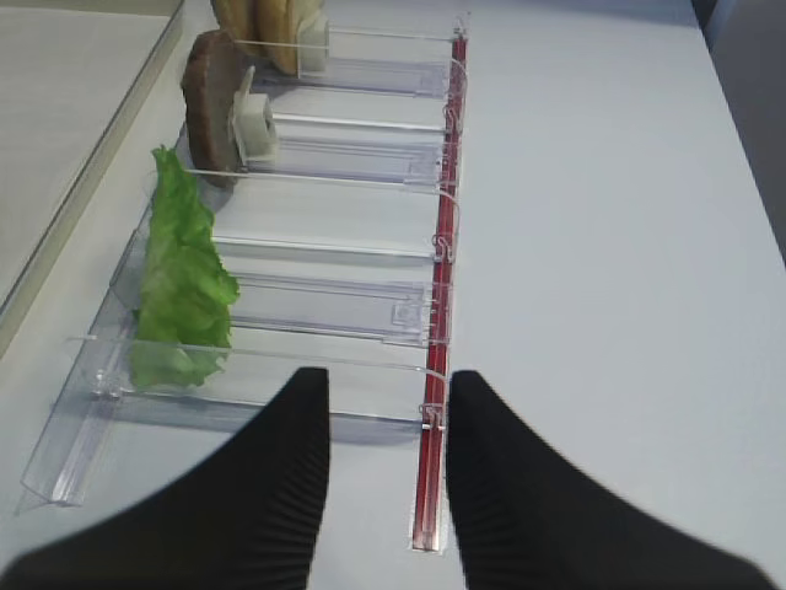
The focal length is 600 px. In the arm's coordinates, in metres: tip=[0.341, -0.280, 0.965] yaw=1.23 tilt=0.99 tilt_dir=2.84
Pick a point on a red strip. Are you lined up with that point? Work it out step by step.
Red strip: at (430, 470)
Where the gripper would land if lowered vertically: (415, 557)
Gap right in the picture ~ 0.008 m
Gap up in the picture ~ 0.038 m
Picture right, in the arm's axes = (cos(yaw), sin(yaw)) = (cos(1.23), sin(1.23)) = (0.334, 0.942)
Picture up, in the arm's axes = (-sin(yaw), cos(yaw)) = (-0.942, 0.334)
Move = gap right * picture right + gap up * picture up = 0.008 * (0.334, 0.942) + 0.038 * (-0.942, 0.334) = (-0.033, 0.020) m
New position = tip + move = (0.341, -0.280) + (-0.033, 0.020) = (0.308, -0.260) m
Length of the move = sqrt((-0.033)**2 + 0.020**2) = 0.039 m
Lined up (within 0.02 m)? 0.039 >= 0.02, so no
